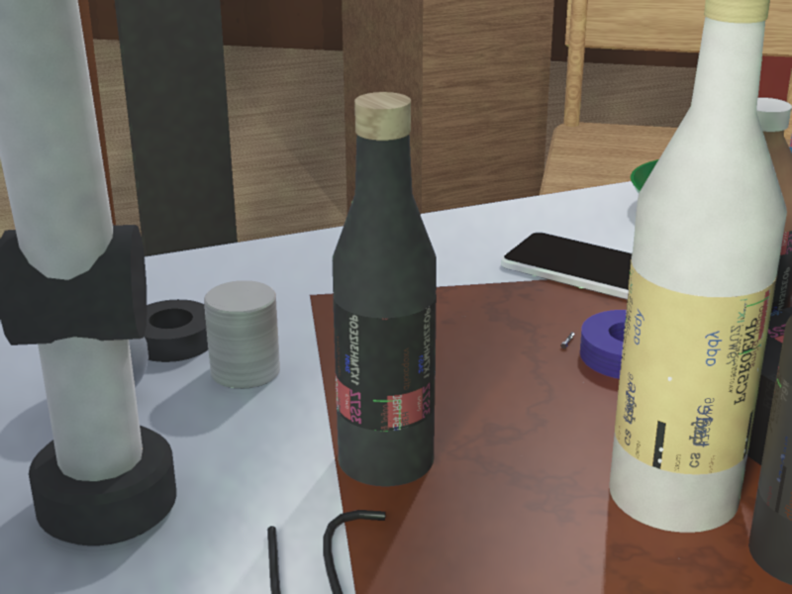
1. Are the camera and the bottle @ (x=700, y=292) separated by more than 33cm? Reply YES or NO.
YES
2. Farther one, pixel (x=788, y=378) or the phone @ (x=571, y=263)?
the phone @ (x=571, y=263)
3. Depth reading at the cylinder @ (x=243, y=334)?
around 77.3cm
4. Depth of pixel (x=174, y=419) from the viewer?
around 75.9cm
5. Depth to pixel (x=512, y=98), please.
around 232.3cm
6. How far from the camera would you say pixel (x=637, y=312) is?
around 61.7cm
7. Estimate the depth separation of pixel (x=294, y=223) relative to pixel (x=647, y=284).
around 223.9cm
